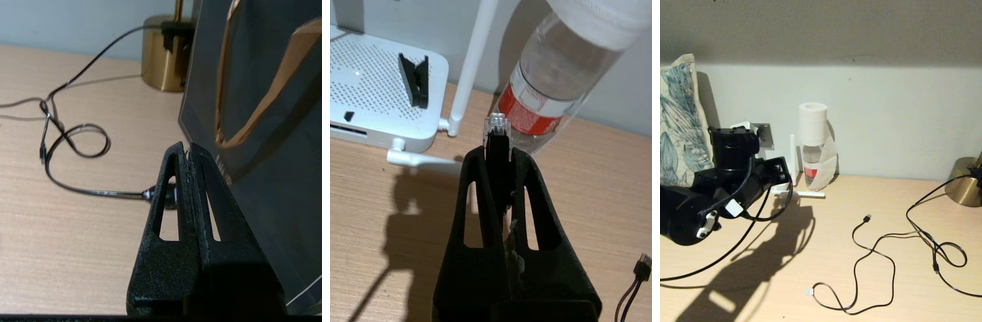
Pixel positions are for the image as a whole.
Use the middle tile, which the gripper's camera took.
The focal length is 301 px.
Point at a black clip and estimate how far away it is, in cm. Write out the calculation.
Location: (415, 83)
Endpoints: (402, 80), (428, 80)
Size in the image = 428 − 402 = 26 px
Actual size ≈ 2.6 cm
Distance = focal length × actual size ÷ size in the image = 301 × 2.6 ÷ 26 = 30.1 cm
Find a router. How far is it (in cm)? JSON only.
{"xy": [332, 78], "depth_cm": 30.5}
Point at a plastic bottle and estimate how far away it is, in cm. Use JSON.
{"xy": [550, 88], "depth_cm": 24.4}
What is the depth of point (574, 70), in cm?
22.3
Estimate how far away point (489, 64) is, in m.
0.357
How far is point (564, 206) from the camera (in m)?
0.346
